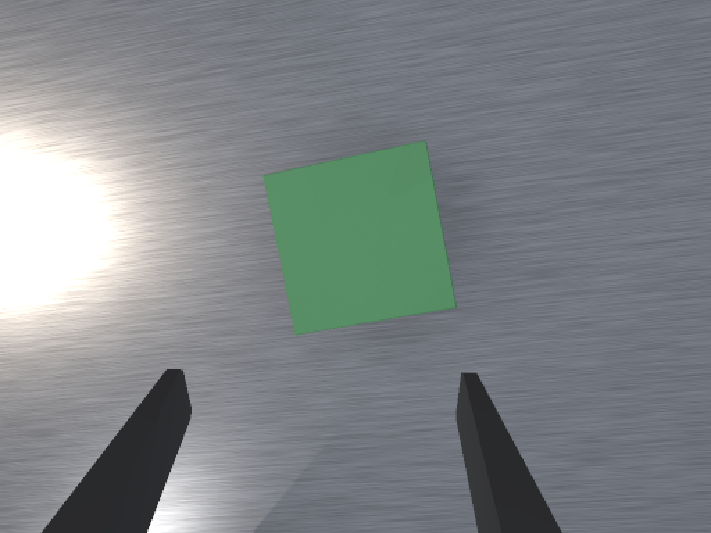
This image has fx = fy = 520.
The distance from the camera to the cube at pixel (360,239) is 0.176 m.
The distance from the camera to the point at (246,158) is 0.236 m.
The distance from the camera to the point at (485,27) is 0.219 m.
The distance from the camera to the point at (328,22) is 0.227 m.
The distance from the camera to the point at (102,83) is 0.241 m.
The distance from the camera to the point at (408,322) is 0.233 m.
